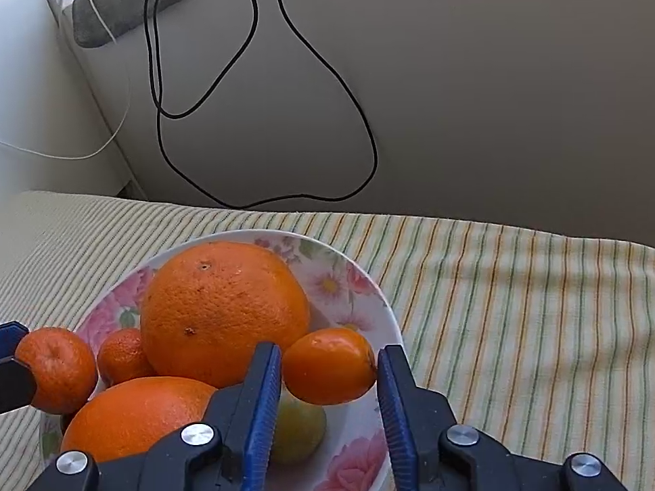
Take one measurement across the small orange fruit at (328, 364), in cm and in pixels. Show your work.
Real span ≈ 2.1 cm
Edge pixels: (323, 328), (334, 405)
Apparent span = √((334 − 323)² + (405 − 328)²) = 78 px
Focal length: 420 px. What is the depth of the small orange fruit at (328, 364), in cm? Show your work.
Depth = focal length × real span ÷ apparent span = 420 × 2.1 ÷ 78 = 11.3 cm
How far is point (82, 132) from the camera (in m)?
0.538
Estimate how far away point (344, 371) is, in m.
0.103
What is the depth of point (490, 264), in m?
0.203
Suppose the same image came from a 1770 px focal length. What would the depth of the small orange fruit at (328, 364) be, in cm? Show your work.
Depth = focal length × real span ÷ apparent span = 1770 × 2.1 ÷ 78 = 47.7 cm
